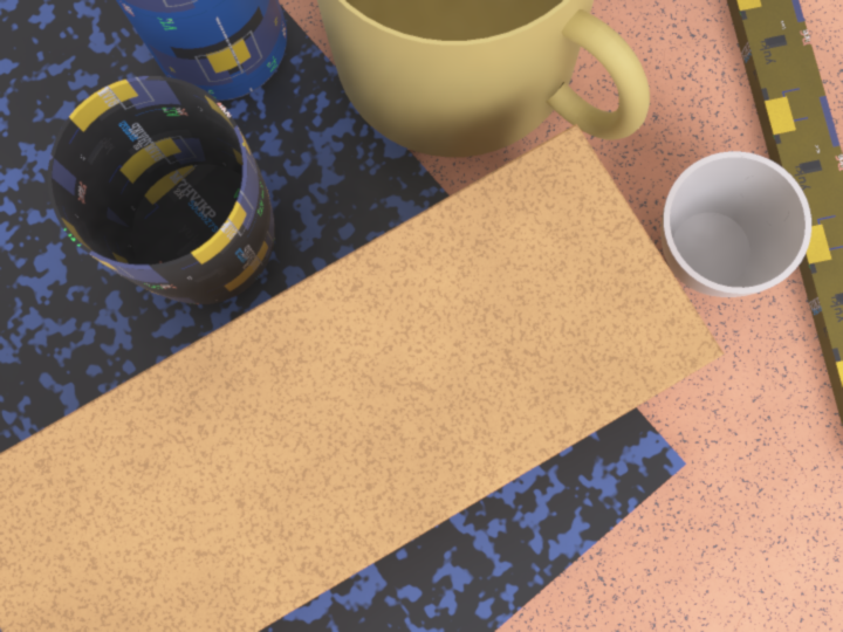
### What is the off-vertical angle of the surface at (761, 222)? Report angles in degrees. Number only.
15

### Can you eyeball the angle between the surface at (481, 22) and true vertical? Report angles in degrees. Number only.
90

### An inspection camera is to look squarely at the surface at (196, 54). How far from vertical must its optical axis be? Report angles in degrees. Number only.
90

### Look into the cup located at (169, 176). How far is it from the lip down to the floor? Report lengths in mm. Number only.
77

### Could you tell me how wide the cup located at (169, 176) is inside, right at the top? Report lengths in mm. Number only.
61

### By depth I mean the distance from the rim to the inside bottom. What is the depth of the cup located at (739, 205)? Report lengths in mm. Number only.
42

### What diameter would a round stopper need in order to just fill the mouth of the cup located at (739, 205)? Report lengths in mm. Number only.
46

